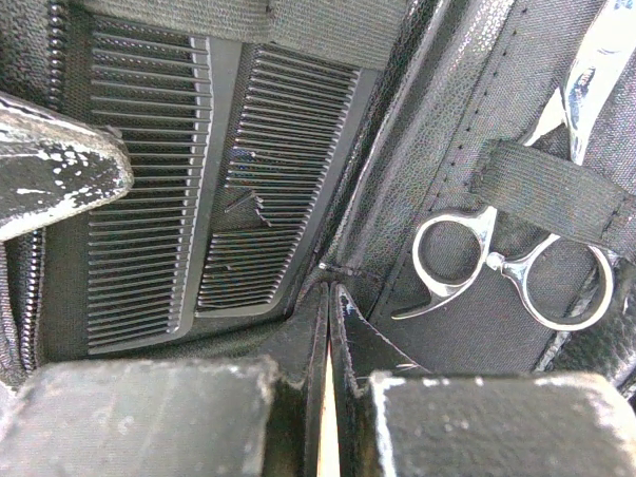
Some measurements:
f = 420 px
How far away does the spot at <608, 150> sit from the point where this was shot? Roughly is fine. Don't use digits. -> eleven centimetres
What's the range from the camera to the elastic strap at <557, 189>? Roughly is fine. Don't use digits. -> twelve centimetres
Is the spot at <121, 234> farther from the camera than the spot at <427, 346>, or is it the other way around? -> the spot at <427, 346>
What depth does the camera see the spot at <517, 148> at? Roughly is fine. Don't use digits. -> twelve centimetres
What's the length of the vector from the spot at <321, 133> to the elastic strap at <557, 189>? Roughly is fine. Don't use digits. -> seven centimetres
